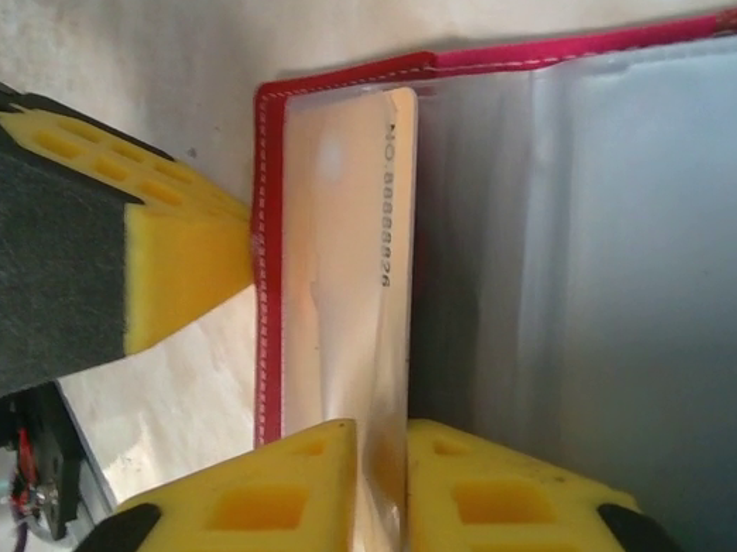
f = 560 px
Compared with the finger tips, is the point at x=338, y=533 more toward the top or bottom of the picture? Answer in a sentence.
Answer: The point at x=338, y=533 is nearer the bottom of the picture than the finger tips.
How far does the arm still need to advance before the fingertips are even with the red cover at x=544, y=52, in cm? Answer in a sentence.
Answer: Along where the gripper points, the separation between its tips and the red cover at x=544, y=52 is 2.0 centimetres.
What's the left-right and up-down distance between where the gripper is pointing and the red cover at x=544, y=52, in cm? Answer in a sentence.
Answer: The gripper is lined up with the red cover at x=544, y=52 once it moves 2.5 centimetres to the right and 6.1 centimetres up.
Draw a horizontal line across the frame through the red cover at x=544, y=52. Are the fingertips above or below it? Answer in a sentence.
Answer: The fingertips appear below the red cover at x=544, y=52 in the frame.
